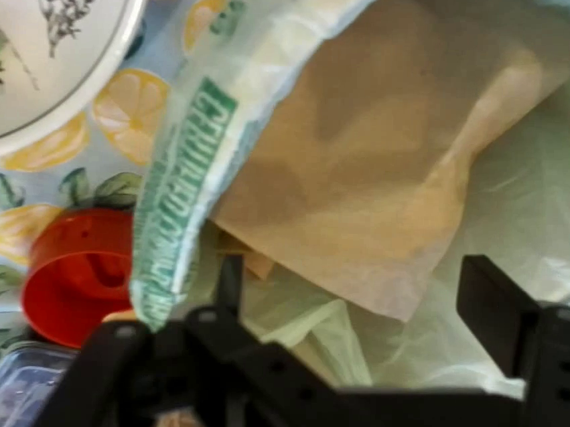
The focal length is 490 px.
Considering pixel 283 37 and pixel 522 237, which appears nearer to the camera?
pixel 283 37

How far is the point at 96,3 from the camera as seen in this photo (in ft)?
0.96

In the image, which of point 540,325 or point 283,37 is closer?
point 540,325

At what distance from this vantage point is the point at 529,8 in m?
0.20

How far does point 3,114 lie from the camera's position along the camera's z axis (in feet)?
1.02

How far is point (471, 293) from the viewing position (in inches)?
6.34

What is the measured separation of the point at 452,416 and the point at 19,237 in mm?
435

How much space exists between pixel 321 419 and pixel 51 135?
0.37 metres

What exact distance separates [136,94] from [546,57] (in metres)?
0.28

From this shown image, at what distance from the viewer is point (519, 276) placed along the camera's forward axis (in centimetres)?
24.3

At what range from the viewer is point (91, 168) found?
406 mm

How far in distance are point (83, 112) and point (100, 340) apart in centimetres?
30.8

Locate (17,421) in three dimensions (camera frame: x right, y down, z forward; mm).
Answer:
(-282, 219, 503)

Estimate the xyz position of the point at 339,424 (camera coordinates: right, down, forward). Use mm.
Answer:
(8, 33, 76)

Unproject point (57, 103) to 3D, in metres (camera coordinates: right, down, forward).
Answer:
(-0.142, -0.069, 0.304)

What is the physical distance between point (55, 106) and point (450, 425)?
11.68 inches

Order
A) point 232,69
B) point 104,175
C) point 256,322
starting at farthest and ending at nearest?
1. point 104,175
2. point 256,322
3. point 232,69

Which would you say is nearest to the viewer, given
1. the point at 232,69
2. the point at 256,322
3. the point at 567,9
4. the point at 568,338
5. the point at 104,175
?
the point at 568,338

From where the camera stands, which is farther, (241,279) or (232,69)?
(232,69)

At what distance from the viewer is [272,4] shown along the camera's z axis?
0.15 m

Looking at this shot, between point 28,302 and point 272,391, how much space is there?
37.6 centimetres

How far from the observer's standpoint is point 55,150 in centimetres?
38.8

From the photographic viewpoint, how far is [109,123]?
38.3 cm
